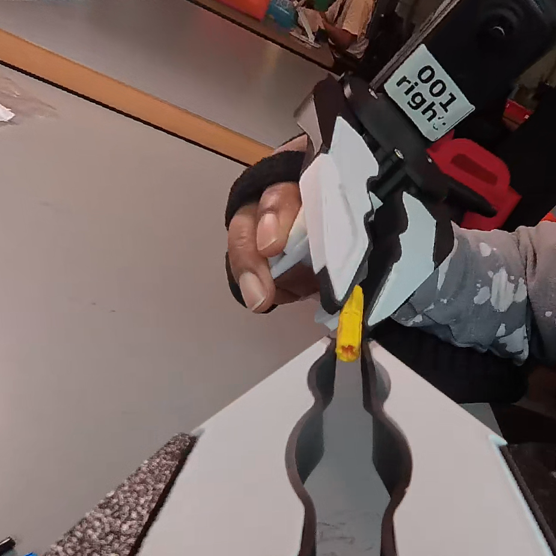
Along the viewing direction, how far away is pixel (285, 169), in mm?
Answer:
220
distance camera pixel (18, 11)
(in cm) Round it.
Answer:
78
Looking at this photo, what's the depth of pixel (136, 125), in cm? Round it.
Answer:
68
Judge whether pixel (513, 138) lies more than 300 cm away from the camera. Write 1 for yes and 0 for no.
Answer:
0
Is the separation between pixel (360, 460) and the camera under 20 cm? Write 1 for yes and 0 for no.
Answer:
0
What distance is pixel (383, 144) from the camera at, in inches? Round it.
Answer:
9
